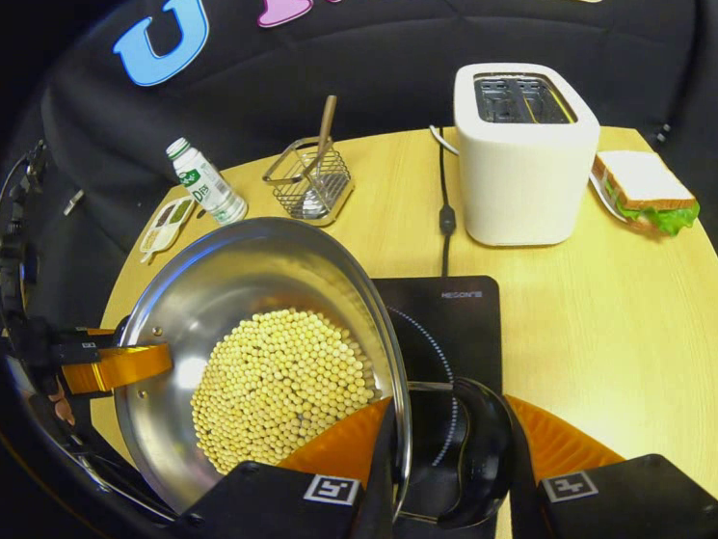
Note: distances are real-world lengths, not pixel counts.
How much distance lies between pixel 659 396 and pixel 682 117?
78.6 cm

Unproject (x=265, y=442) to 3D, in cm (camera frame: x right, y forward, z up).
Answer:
(-7.8, 18.6, -13.7)

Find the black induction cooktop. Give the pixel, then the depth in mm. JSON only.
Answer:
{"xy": [453, 315], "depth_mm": 247}

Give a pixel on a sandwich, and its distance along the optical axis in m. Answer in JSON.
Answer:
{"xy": [647, 191], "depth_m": 0.215}

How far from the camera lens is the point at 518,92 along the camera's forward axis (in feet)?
0.718

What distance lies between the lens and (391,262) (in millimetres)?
365

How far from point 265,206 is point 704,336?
670 mm

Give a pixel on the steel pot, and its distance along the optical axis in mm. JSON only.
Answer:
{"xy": [231, 268], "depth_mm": 237}

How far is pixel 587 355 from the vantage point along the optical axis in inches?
8.46

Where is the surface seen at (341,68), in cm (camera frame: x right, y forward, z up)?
(-7.2, 52.8, 46.6)

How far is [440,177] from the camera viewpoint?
41.7 centimetres

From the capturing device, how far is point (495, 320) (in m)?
0.228

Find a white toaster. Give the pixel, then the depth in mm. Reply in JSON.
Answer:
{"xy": [523, 156], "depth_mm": 195}

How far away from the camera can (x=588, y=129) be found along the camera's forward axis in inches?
6.39

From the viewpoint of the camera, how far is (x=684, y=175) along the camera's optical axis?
16.44 inches

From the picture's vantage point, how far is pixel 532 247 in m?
0.301

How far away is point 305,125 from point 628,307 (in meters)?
0.741

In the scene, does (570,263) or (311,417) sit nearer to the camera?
(311,417)

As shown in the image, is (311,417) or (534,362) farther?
(534,362)

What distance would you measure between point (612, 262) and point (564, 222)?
0.269 ft
